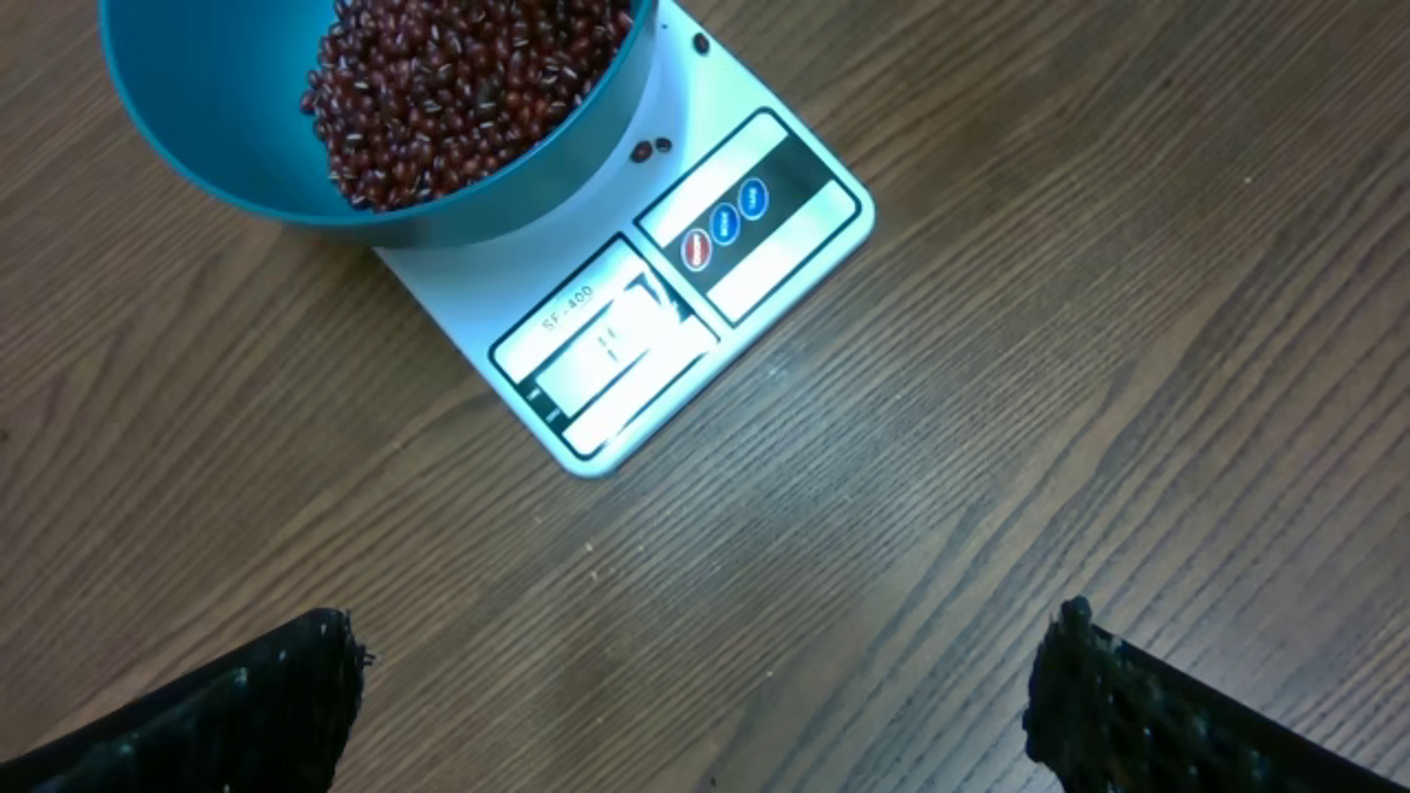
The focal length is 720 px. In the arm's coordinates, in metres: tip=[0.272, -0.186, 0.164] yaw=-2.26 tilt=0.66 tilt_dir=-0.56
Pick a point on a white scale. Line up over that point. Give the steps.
White scale: at (604, 307)
Where the gripper would land: (748, 583)
Offset right in the picture: about -0.052 m
Offset up in the picture: about 0.099 m
Picture right, in the arm's axes = (cos(yaw), sin(yaw)) = (cos(-2.26), sin(-2.26)) = (-0.636, -0.772)
Picture up, in the arm's axes = (-sin(yaw), cos(yaw)) = (0.772, -0.636)
Move = offset right * picture right + offset up * picture up = -0.052 * (-0.636, -0.772) + 0.099 * (0.772, -0.636) = (0.110, -0.023) m
Goal = tip + move = (0.272, -0.186) + (0.110, -0.023) = (0.382, -0.209) m
Length of the move = sqrt(0.110^2 + (-0.023)^2) = 0.112 m
Lined up to begin with (within 0.02 m)? 0.112 >= 0.02, so no
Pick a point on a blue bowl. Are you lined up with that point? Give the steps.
Blue bowl: at (212, 62)
Where the gripper would land: (748, 583)
Offset right in the picture: about -0.174 m
Offset up in the picture: about 0.167 m
Picture right, in the arm's axes = (cos(yaw), sin(yaw)) = (cos(-2.26), sin(-2.26)) = (-0.636, -0.772)
Picture up, in the arm's axes = (-sin(yaw), cos(yaw)) = (0.772, -0.636)
Move = offset right * picture right + offset up * picture up = -0.174 * (-0.636, -0.772) + 0.167 * (0.772, -0.636) = (0.240, 0.028) m
Goal = tip + move = (0.272, -0.186) + (0.240, 0.028) = (0.512, -0.158) m
Length of the move = sqrt(0.240^2 + 0.028^2) = 0.242 m
Lined up (within 0.02 m)? 0.242 >= 0.02, so no
